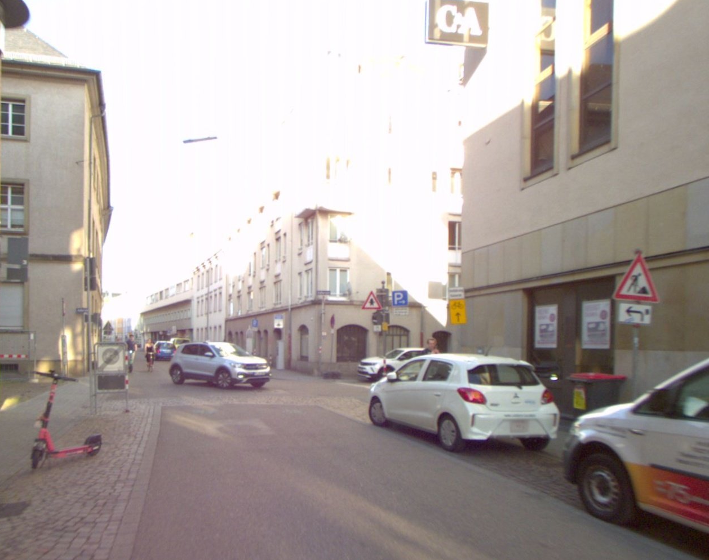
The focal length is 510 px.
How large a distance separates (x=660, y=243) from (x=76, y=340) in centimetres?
2018

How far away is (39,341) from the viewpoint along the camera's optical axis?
19.5 m

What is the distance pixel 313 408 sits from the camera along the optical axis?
13.7 meters

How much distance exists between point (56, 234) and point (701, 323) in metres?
21.5

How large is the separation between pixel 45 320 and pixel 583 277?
19.6 metres

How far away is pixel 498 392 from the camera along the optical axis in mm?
7906

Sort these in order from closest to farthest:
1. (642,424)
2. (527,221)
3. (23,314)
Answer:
(642,424) → (527,221) → (23,314)

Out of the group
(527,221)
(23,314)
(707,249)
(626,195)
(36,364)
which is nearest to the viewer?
(707,249)

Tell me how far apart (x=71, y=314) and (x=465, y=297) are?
1624 centimetres

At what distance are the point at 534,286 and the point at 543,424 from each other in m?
4.23

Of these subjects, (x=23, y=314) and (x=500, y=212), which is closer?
(x=500, y=212)

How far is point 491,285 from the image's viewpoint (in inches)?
518

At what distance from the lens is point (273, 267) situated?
31863 mm

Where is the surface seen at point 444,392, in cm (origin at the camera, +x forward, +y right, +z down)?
(817, 128, 175)

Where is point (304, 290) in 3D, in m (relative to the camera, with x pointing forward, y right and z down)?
(26.54, -2.84, 0.59)

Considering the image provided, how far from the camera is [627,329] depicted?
8655mm

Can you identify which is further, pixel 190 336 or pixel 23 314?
pixel 190 336

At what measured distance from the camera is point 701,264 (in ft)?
27.7

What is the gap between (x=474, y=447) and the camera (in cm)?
741

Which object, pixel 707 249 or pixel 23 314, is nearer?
pixel 707 249

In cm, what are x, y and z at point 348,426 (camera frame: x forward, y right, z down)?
(1068, -22, 308)

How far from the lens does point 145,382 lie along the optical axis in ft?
61.8

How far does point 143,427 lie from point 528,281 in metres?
8.56
